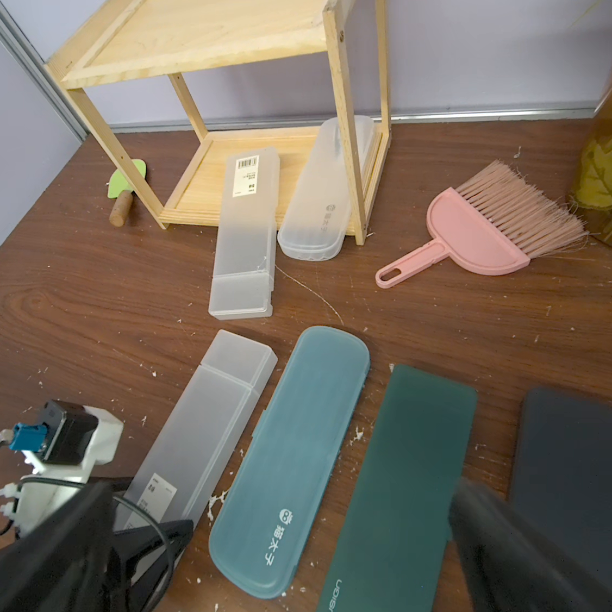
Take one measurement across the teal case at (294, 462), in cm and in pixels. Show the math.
Real size ≈ 7.5 cm
Opposite edges: (250, 446), (329, 475)
Apparent size = √((329 − 250)² + (475 − 446)²) = 84 px
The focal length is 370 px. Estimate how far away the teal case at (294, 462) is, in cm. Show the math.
Depth = focal length × real size ÷ apparent size = 370 × 7.5 ÷ 84 = 33.0 cm
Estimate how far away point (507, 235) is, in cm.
38.5
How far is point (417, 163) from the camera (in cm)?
48.7
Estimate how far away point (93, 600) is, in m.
0.091
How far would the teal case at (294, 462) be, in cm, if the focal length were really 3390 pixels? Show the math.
Depth = focal length × real size ÷ apparent size = 3390 × 7.5 ÷ 84 = 302.7 cm
